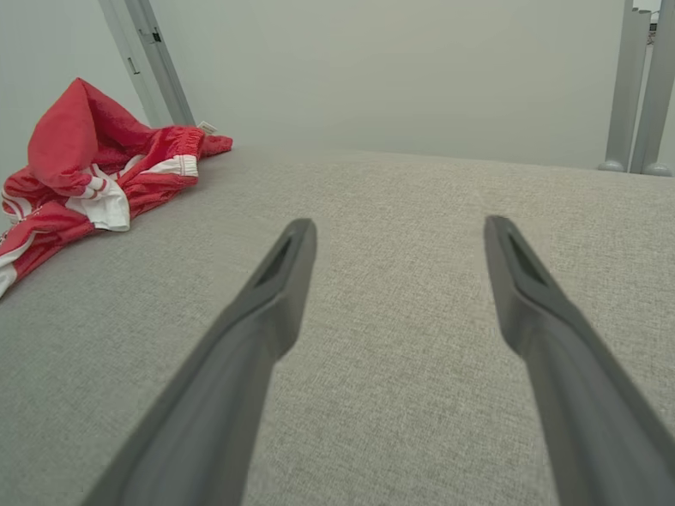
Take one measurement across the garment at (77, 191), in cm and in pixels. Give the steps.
Physical size ≈ 12.2 cm
Opposite edges: (34, 128), (103, 229)
Apparent size = √((103 - 34)² + (229 - 128)²) = 122 px
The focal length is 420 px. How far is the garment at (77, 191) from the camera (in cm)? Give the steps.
Distance from the camera = focal length · physical size / apparent size = 420 · 12.2 / 122 = 42.0 cm
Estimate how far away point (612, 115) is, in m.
0.644
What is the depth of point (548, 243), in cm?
31.3
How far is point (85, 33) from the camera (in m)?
0.799
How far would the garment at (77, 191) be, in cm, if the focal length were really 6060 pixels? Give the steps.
Distance from the camera = focal length · physical size / apparent size = 6060 · 12.2 / 122 = 606.0 cm
